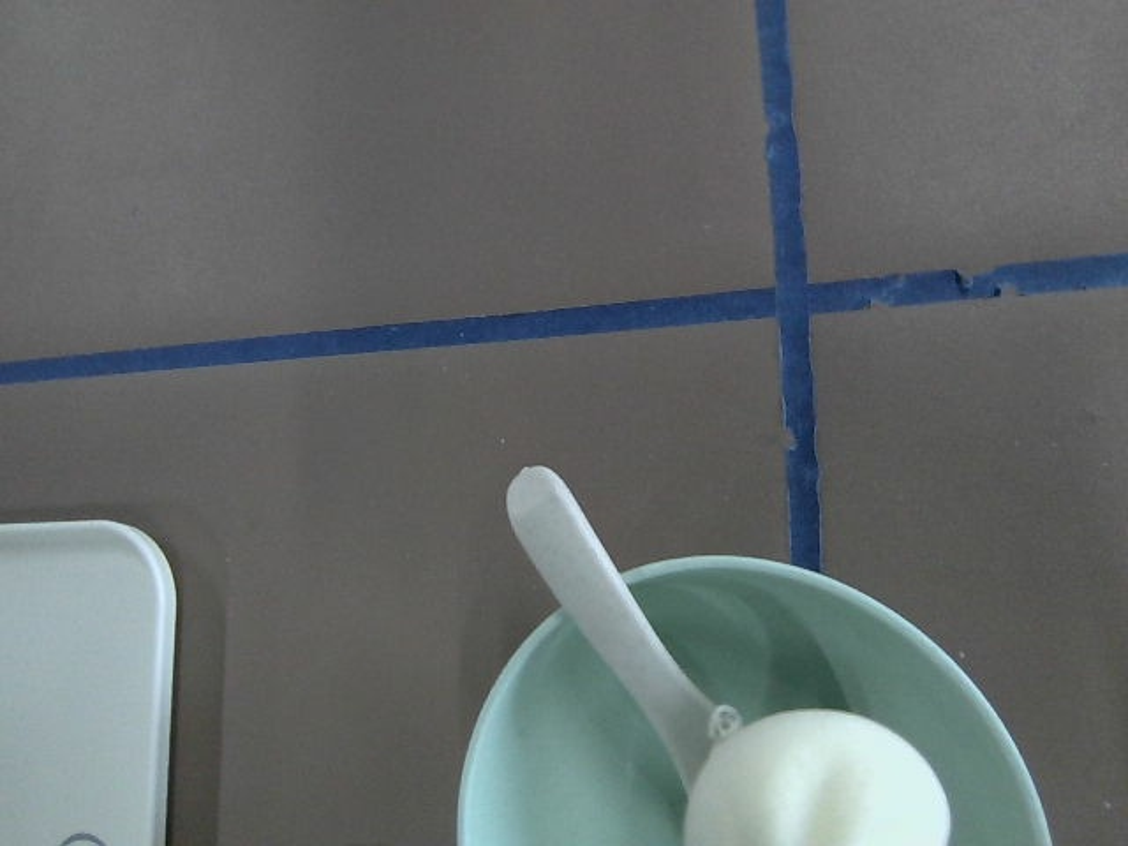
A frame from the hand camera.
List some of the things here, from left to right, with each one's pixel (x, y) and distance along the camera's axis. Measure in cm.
1. white plastic tray: [87, 608], 32.0 cm
2. white spoon: [545, 517], 20.2 cm
3. light green bowl: [559, 751], 23.1 cm

